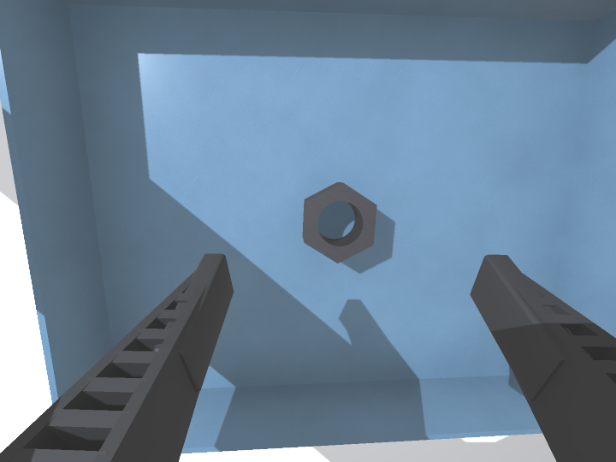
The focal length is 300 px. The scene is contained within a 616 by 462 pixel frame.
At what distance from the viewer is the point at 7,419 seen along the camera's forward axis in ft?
0.641

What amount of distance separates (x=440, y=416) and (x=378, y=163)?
0.151m

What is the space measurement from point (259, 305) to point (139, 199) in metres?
0.095

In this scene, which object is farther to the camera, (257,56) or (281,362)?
(281,362)

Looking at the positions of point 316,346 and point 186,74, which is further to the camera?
point 316,346

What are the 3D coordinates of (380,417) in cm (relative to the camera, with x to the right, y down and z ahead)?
(4.2, 10.7, 17.3)

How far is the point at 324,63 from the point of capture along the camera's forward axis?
167 mm

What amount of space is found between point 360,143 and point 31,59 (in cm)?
16.0

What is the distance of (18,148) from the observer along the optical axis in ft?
0.409

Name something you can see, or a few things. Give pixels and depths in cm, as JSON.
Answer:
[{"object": "tray", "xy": [281, 122], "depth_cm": 17.1}, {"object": "nut", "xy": [357, 233], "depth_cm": 16.9}]

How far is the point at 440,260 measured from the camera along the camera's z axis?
0.629 ft

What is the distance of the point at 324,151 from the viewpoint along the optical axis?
0.575 ft

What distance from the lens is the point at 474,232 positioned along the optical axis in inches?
7.47

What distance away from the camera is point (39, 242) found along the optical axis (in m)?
0.135

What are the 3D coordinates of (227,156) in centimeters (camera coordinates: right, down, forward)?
(-4.6, -4.3, 17.2)

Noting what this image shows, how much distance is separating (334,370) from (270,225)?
0.107 meters

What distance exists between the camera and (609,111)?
0.538ft
